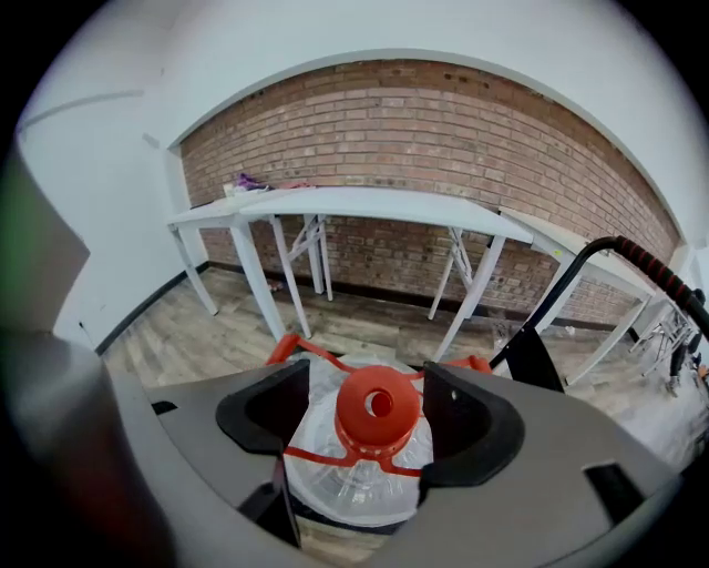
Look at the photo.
Question: what is the distance from camera to the spot at column 360, row 300 minus the distance to the spot at column 349, row 236
A. 20.5 cm
B. 35.9 cm
C. 11.7 cm
D. 62.8 cm
Answer: A. 20.5 cm

Question: checking depth order, the spot at column 374, row 281 or the spot at column 339, row 345 nearer the camera?
A. the spot at column 339, row 345
B. the spot at column 374, row 281
Answer: A. the spot at column 339, row 345

Question: Is the spot at column 400, row 344 more distant from the camera than 200 cm?
A. No
B. Yes
Answer: A. No

Question: Find the distance between the spot at column 374, row 281 and the spot at column 400, row 344.
A. 93.4 cm
B. 45.8 cm
C. 65.4 cm
Answer: B. 45.8 cm

Question: The spot at column 360, row 300 is how far from the spot at column 339, row 345?
A. 40.6 cm
B. 21.5 cm
Answer: A. 40.6 cm

Question: Let me check the distance from the spot at column 248, row 163 to the spot at column 349, row 236.
A. 90.0 cm
B. 127.3 cm
Answer: A. 90.0 cm

Question: Work out how far the spot at column 273, row 140 is from the camera's viewpoint.
A. 19.1 cm
B. 76.7 cm
C. 9.6 cm
D. 38.3 cm
Answer: B. 76.7 cm

